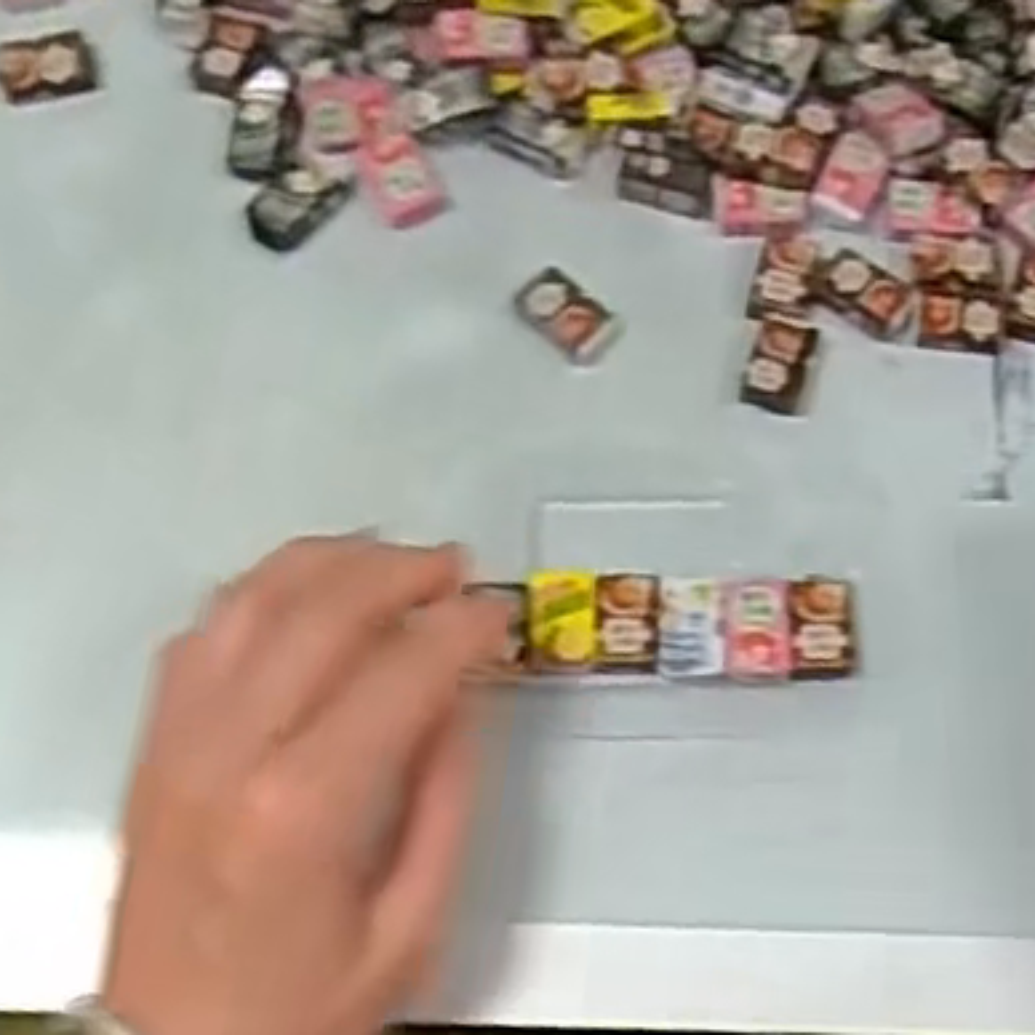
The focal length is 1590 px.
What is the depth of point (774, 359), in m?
0.441
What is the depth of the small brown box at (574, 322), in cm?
44.7
